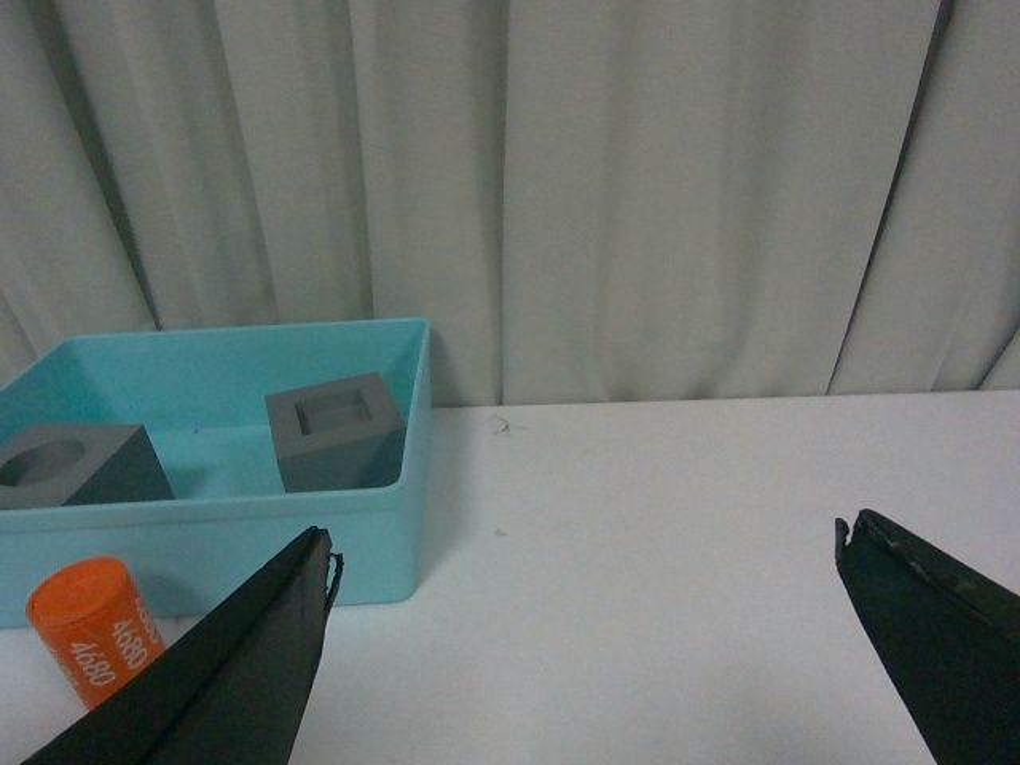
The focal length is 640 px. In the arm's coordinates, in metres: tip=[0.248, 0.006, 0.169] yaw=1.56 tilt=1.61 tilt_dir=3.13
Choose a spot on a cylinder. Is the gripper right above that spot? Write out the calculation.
Cylinder: at (96, 630)
Spot straight below the gripper: below the image
Offset right in the image ≈ -0.226 m
Offset up in the image ≈ 0.148 m
Image right, in the arm's axes = (cos(yaw), sin(yaw)) = (cos(1.56), sin(1.56)) = (0.011, 1.000)
Image up, in the arm's axes = (-sin(yaw), cos(yaw)) = (-1.000, 0.011)
Move = offset right × image right + offset up × image up = -0.226 × (0.011, 1.000) + 0.148 × (-1.000, 0.011) = (-0.150, -0.224) m
New position = tip + move = (0.248, 0.006) + (-0.150, -0.224) = (0.098, -0.218) m
Distance to move = √((-0.150)² + (-0.224)²) = 0.270 m
Lined up (within 0.02 m)? 0.270 ≥ 0.02, so no
